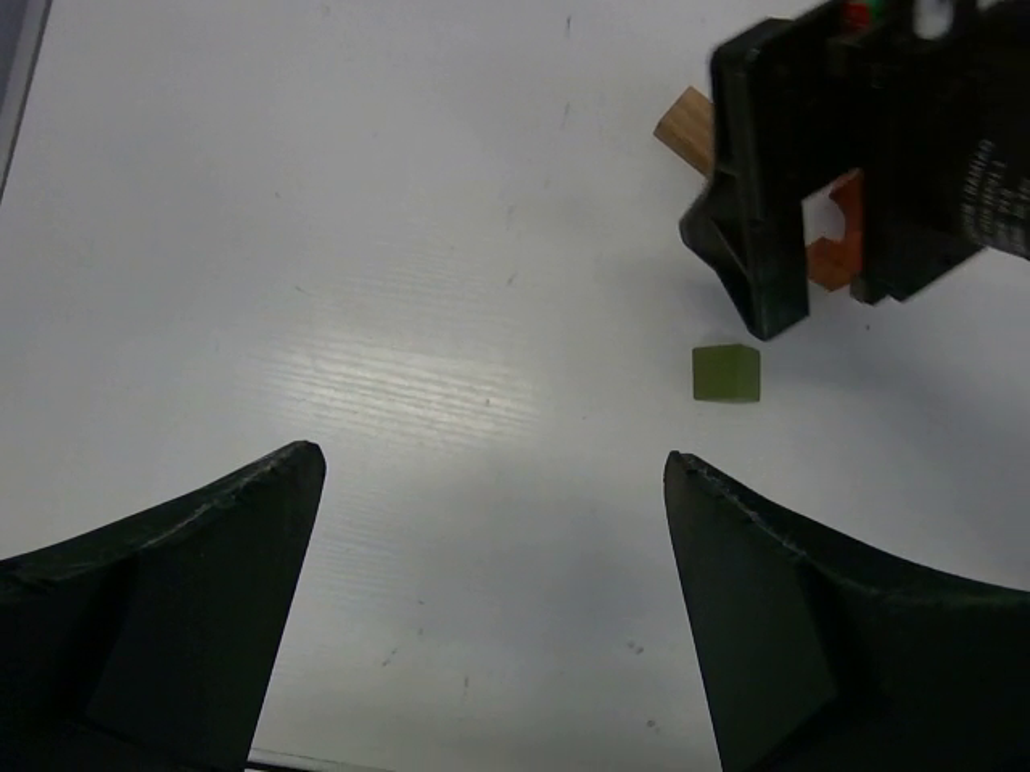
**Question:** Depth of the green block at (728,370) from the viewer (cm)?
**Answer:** 34.0cm.

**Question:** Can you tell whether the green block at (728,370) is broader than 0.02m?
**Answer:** Yes.

